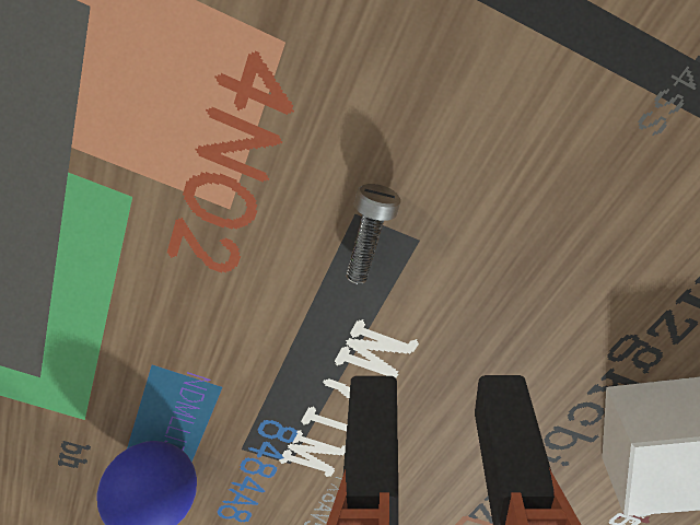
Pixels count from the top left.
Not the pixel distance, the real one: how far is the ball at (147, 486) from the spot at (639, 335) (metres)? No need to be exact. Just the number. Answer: 0.22
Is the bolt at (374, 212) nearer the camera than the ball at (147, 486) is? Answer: yep
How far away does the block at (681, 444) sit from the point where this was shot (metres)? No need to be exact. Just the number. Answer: 0.20
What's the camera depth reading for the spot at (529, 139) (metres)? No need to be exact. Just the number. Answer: 0.17
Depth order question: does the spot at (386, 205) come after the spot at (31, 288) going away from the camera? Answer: nope
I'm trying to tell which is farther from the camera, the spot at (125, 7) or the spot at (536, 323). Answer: spot at (536, 323)
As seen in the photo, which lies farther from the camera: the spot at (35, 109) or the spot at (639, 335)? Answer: spot at (639, 335)
